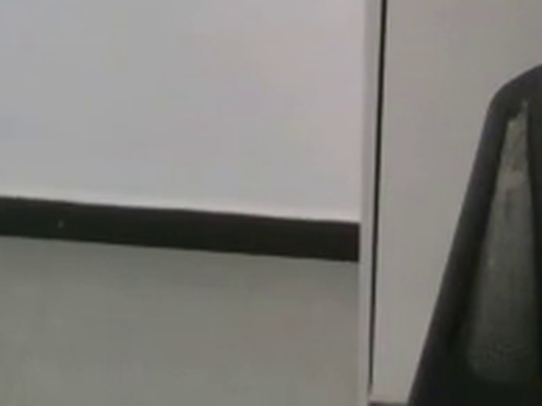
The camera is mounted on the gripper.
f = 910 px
Question: What's the depth to pixel (x=182, y=234)? Answer in a sentence.
Answer: From where the picture was taken, pixel (x=182, y=234) is about 1.24 meters away.

Question: Give the depth of pixel (x=4, y=310) relative to the camera. Answer in a sentence.
Answer: Pixel (x=4, y=310) has a depth from the camera of 1.22 meters.

Question: Could you work out the distance between pixel (x=279, y=248) and pixel (x=4, y=310)? Answer in a sentence.
Answer: The 3D distance between pixel (x=279, y=248) and pixel (x=4, y=310) comes to 0.34 meters.

Question: How far apart are pixel (x=168, y=362) and pixel (x=43, y=282) in real space, point to point? Answer in a sentence.
Answer: Measured in 3D, the distance from pixel (x=168, y=362) to pixel (x=43, y=282) is 0.20 meters.

Question: Could you estimate how far pixel (x=187, y=304) is from the camera? Answer in a sentence.
Answer: From where the picture was taken, pixel (x=187, y=304) is about 1.21 meters away.

Question: how far is pixel (x=182, y=234) from pixel (x=187, y=304) in real life
Answer in a sentence.
Answer: The vector from pixel (x=187, y=304) to pixel (x=182, y=234) has a length of 0.09 meters.

Question: Which is farther out, pixel (x=207, y=20) or pixel (x=279, y=248)? Answer in a sentence.
Answer: In this photo, of pixel (x=207, y=20) and pixel (x=279, y=248), the more distant one is pixel (x=279, y=248).

